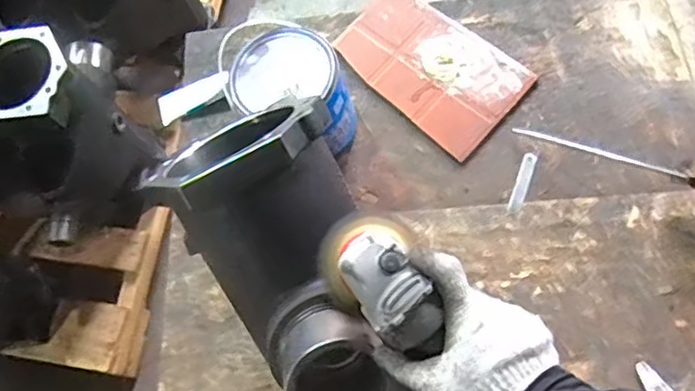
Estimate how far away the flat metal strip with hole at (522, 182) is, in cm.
96.2
